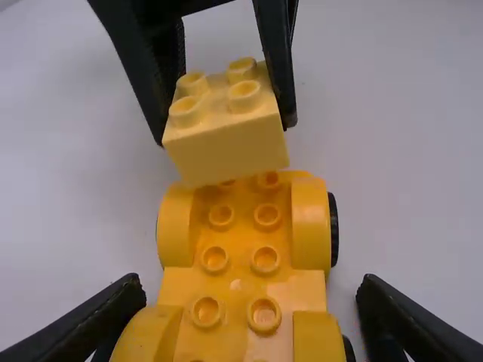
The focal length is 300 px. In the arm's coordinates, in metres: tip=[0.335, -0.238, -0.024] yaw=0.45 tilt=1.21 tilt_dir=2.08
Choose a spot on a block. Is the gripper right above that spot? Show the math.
Block: at (226, 147)
Going straight down, the gripper lands at: (249, 290)
Error right in the picture: about 0.001 m
Error up in the picture: about 0.024 m
Picture right, in the arm's axes = (cos(yaw), sin(yaw)) = (cos(0.45), sin(0.45)) = (0.900, 0.435)
Picture up, in the arm's axes = (-sin(yaw), cos(yaw)) = (-0.435, 0.900)
Move = error right * picture right + error up * picture up = 0.001 * (0.900, 0.435) + 0.024 * (-0.435, 0.900) = (-0.010, 0.022) m
New position = tip + move = (0.335, -0.238) + (-0.010, 0.022) = (0.325, -0.216) m
Length of the move = sqrt((-0.010)^2 + 0.022^2) = 0.024 m
Lined up (within 0.02 m)? 0.024 >= 0.02, so no
